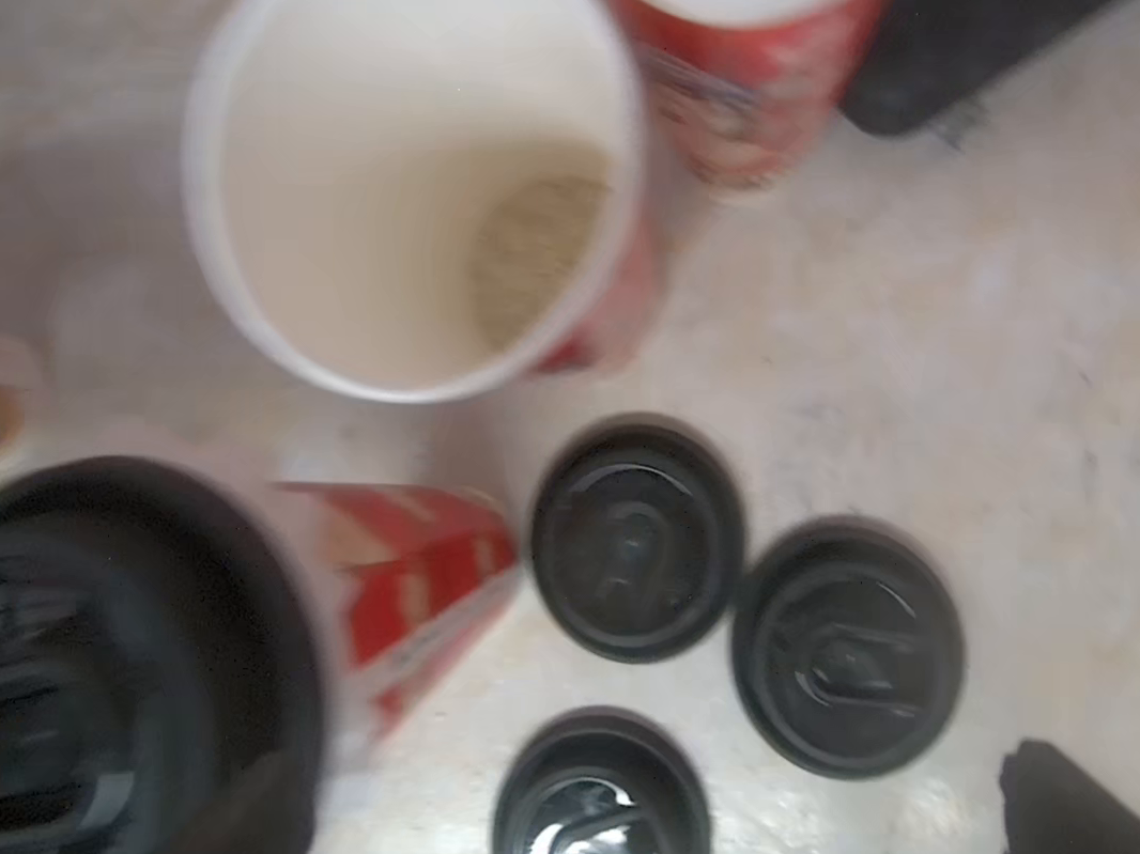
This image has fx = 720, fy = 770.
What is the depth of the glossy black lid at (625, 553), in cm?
27.2
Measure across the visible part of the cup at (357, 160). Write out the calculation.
True size ≈ 9.2 cm
Edge pixels: (185, 176), (644, 134)
Size in pixels = sqrt((644 - 185)^2 + (176 - 134)^2) = 461 px
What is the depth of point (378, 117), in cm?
18.5
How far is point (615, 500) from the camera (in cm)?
28.2
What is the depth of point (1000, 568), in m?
0.280
